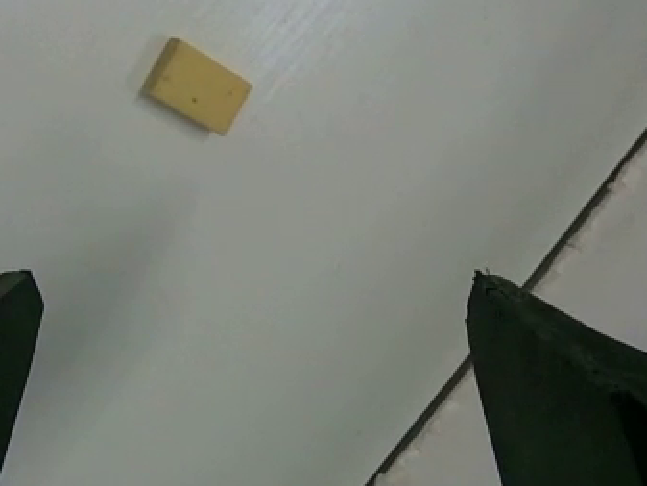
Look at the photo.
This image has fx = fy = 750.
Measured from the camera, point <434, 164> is 13 inches away.
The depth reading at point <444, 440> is 16 inches.
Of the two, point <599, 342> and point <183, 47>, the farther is point <183, 47>.
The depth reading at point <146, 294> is 11 inches.
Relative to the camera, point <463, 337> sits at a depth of 15 inches.
